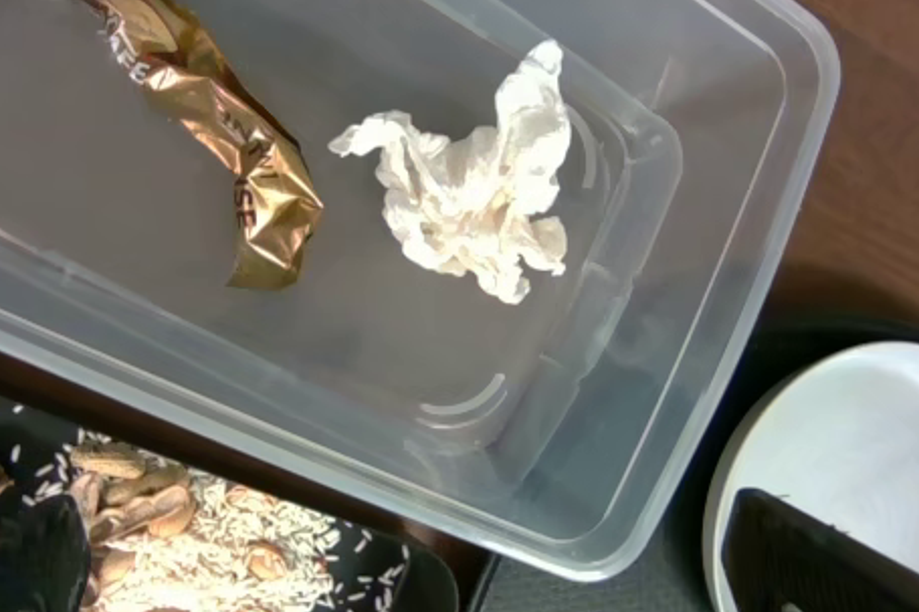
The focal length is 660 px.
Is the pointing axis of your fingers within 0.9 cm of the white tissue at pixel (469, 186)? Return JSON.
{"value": false}
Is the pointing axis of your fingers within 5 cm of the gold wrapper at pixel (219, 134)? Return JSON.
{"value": false}
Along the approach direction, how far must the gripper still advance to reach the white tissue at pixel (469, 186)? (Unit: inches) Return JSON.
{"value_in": 6.4}
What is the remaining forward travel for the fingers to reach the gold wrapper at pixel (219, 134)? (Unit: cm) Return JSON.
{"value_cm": 16.9}
